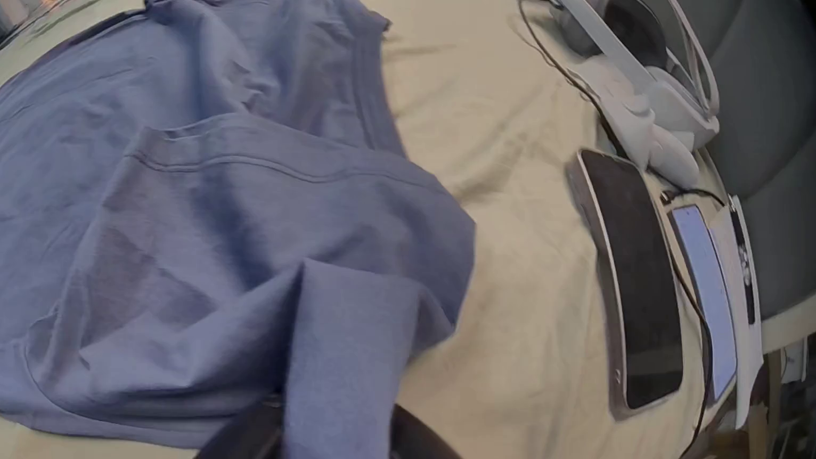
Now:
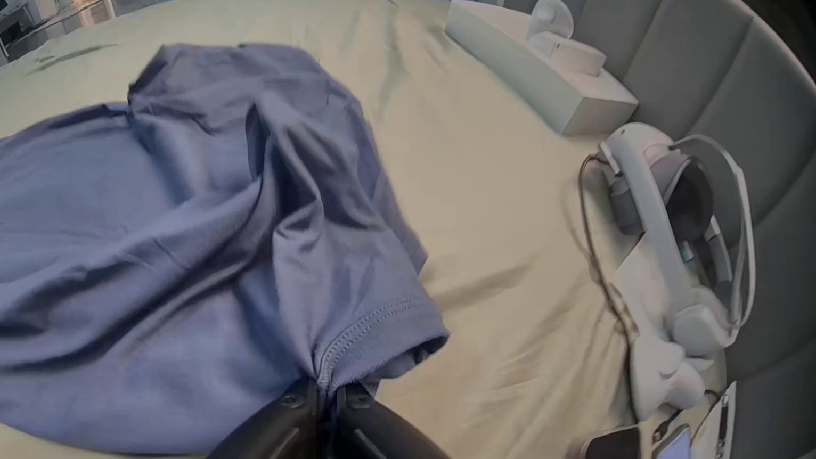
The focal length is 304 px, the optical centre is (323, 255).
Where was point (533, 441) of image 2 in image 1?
[521, 140]
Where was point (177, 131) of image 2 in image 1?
[190, 3]
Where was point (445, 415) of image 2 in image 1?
[427, 107]
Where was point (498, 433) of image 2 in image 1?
[482, 126]
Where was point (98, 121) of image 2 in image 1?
[116, 25]
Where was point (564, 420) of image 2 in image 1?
[548, 135]
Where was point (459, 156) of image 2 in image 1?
out of view
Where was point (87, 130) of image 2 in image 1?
[107, 32]
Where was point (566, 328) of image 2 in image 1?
[527, 80]
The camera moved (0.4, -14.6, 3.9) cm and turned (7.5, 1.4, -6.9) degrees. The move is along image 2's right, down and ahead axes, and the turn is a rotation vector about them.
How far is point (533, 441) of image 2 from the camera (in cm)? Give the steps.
Same point in image 1: (521, 140)
Lens distortion: too large to triangulate
Depth by eye ≈ 12.9 cm
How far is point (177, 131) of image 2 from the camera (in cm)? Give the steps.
Same point in image 1: (190, 3)
Lens distortion: too large to triangulate
Depth by eye ≈ 21.5 cm
